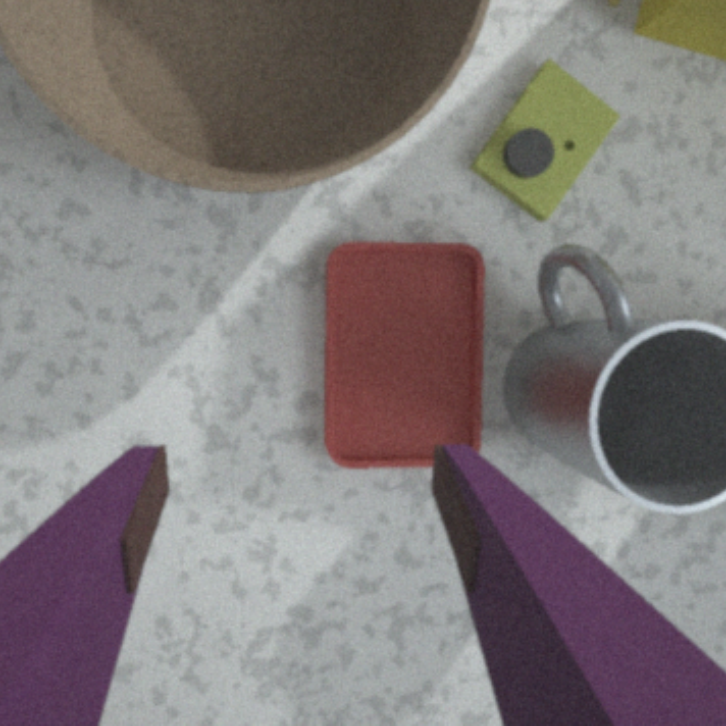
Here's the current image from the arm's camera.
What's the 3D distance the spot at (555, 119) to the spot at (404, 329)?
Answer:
About 0.129 metres.
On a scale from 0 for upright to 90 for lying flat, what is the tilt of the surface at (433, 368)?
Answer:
About 90°.
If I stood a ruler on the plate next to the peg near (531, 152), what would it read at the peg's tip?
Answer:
About 0.006 metres.
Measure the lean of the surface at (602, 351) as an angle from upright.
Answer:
About 1°.
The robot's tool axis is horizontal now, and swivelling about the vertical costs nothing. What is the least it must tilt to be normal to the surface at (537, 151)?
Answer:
About 90°.
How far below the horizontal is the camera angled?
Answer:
About 78°.
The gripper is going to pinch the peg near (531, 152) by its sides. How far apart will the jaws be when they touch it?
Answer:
About 0.024 metres.
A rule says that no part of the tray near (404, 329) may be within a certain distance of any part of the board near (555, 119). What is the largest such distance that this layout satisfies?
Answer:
About 0.034 metres.
